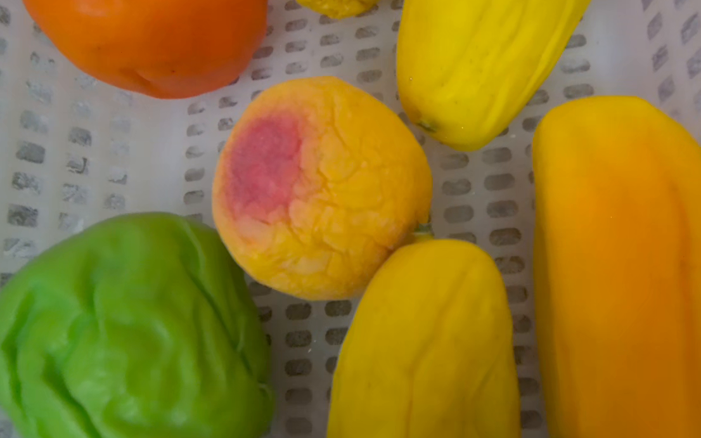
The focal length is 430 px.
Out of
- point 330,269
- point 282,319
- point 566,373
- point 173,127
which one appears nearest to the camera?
point 566,373

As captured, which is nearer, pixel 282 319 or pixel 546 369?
pixel 546 369

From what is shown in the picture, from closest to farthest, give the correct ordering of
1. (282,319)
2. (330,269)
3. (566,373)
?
(566,373)
(330,269)
(282,319)

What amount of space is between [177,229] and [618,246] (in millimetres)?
115

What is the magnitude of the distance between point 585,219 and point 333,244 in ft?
0.204

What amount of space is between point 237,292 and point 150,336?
26 millimetres

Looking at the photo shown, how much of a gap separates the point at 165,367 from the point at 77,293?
0.026 metres

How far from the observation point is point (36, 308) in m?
0.116

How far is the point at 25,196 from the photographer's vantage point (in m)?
0.160

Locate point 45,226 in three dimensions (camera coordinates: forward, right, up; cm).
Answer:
(16.3, -10.1, -0.3)

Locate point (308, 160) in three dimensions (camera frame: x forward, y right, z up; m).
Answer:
(0.108, -0.009, 0.013)

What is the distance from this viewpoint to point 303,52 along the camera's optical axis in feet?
0.646

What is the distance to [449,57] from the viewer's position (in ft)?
0.388

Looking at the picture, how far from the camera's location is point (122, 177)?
0.187 metres

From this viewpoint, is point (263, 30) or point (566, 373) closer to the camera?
point (566, 373)

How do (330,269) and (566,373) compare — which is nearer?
(566,373)

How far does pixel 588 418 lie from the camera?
8.5 cm

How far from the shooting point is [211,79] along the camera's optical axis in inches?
7.05

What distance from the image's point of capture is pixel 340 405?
0.316 ft

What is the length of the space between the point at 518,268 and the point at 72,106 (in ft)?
0.569

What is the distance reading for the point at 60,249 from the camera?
0.121 metres

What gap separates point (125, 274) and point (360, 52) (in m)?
0.123

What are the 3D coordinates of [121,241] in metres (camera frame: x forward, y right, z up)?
(0.120, -0.057, -0.006)
